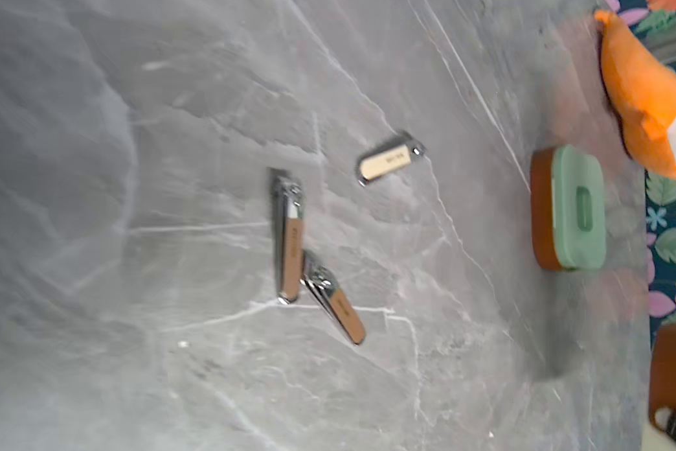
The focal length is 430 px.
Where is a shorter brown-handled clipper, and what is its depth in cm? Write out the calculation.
Position in the image: (324, 286)
Edge pixels: (304, 260), (363, 339)
Span in the image = √((363 - 304)² + (339 - 260)²) = 99 px
Actual span ≈ 5.5 cm
Distance = focal length × actual span / span in the image = 430 × 5.5 / 99 = 23.9 cm
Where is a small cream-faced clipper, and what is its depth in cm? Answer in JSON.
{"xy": [401, 148], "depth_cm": 27.3}
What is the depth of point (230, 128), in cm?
20.0
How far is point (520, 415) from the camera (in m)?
0.366
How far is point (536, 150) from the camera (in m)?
0.417
